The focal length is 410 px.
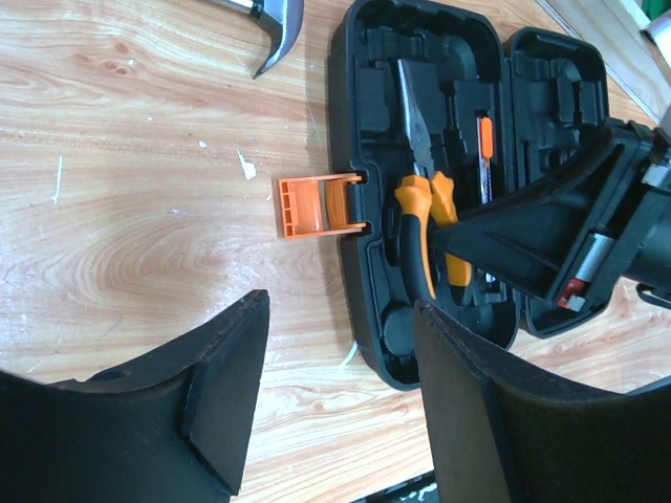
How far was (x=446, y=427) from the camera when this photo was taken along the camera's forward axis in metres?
0.101

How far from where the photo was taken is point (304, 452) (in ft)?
0.868

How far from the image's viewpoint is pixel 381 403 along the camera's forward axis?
297 mm

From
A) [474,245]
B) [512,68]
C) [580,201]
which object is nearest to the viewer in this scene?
[580,201]

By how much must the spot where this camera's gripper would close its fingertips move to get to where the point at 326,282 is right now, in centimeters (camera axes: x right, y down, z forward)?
(-0.9, -0.1, 12.0)

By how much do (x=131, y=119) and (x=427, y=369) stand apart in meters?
0.188

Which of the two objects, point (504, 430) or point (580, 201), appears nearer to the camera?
point (504, 430)

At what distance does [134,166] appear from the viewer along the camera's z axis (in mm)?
208

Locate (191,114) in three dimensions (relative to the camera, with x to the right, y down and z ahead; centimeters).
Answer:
(-8.2, -7.7, 22.2)

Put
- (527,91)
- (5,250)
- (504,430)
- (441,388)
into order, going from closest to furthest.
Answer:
1. (504,430)
2. (441,388)
3. (5,250)
4. (527,91)

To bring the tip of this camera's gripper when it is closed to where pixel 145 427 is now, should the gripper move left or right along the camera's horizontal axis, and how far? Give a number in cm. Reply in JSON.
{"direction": "left", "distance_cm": 2.7}

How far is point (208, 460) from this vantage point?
0.279 ft

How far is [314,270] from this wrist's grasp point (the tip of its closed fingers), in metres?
0.117

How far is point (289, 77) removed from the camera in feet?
0.824

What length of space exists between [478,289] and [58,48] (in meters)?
0.297

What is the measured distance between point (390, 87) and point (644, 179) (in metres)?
0.154

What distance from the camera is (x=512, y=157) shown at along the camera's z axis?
1.034 ft

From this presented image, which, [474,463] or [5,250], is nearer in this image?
[474,463]

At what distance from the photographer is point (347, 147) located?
0.787ft

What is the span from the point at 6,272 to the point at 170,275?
6.9cm

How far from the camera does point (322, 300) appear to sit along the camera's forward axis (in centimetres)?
26.8

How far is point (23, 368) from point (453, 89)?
11.87 inches

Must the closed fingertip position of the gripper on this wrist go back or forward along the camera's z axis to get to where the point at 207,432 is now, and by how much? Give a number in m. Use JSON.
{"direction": "back", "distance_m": 0.065}

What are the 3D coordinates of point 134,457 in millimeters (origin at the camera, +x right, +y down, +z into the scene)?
(-30, 29, 59)

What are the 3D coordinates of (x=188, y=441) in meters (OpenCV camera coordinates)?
(-0.028, 0.034, 0.074)

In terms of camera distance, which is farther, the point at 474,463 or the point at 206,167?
the point at 206,167

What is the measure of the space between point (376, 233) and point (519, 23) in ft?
0.873
